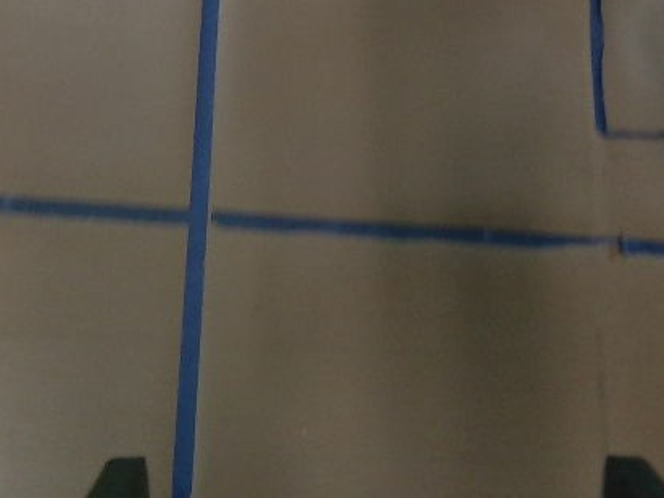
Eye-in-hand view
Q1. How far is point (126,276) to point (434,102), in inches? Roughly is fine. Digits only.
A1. 8

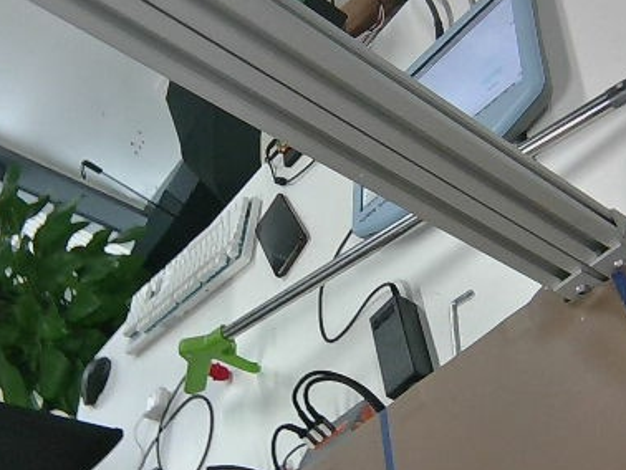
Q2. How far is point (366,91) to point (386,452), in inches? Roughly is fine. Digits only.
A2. 14

